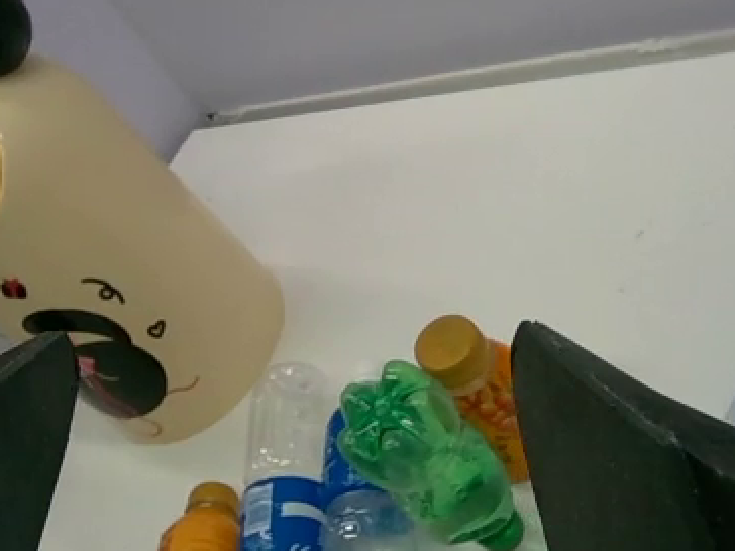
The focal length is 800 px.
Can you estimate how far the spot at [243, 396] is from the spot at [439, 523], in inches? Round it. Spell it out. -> twelve inches
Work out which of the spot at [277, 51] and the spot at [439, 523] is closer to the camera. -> the spot at [439, 523]
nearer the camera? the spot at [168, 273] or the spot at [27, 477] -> the spot at [27, 477]
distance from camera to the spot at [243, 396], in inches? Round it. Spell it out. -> twenty-seven inches
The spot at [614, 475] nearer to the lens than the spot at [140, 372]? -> yes
